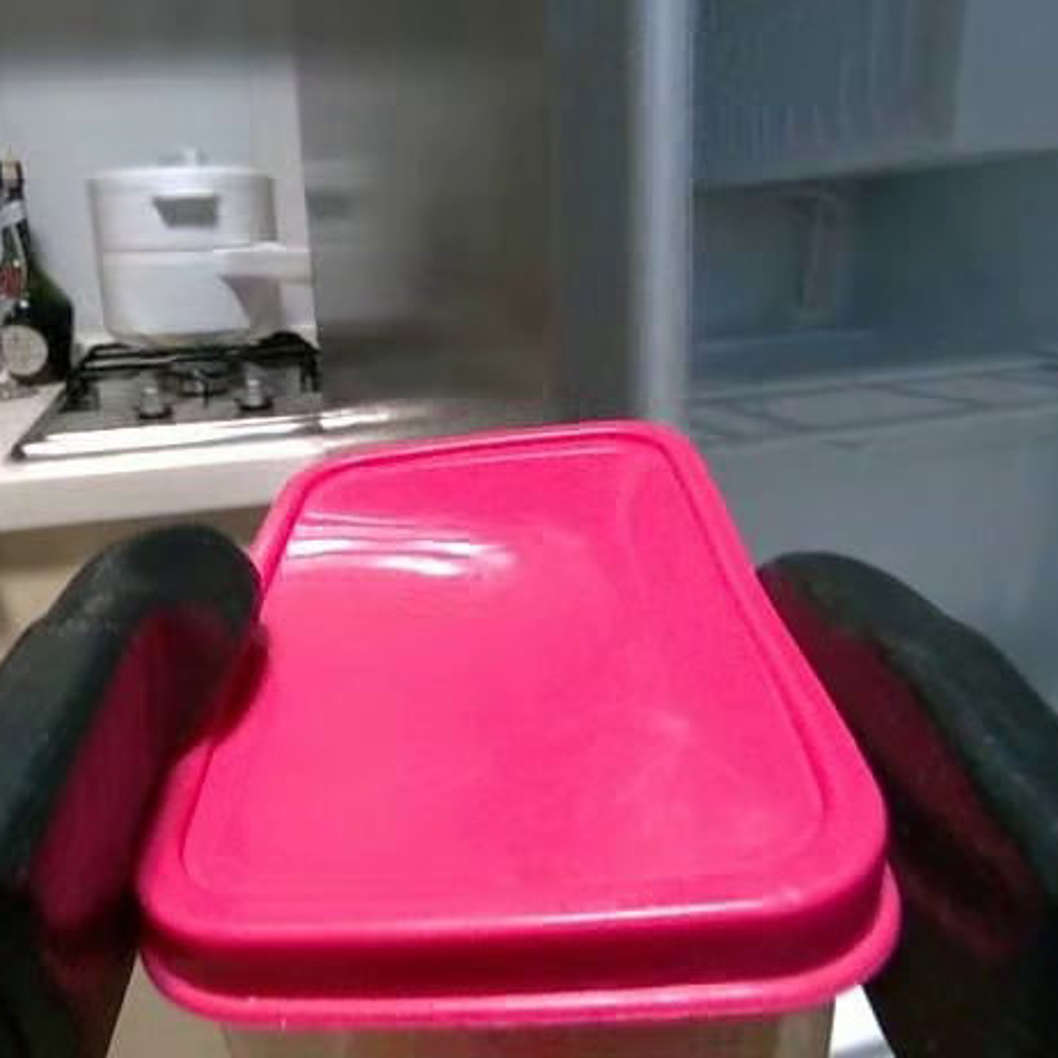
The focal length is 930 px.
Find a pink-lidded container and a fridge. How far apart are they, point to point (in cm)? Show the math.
Pink-lidded container: at (525, 793), depth ~ 7.5 cm
Fridge: at (791, 209), depth ~ 57.8 cm
Gap across the image ~ 31.2 cm
Depth gap = 57.8 - 7.5 = 50.3 cm
Total distance = sqrt(gap across the image**2 + depth gap**2) = sqrt(31.2**2 + 50.3**2) = 59.2 cm
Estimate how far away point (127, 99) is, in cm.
102.2
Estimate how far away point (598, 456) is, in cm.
13.0
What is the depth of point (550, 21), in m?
0.198
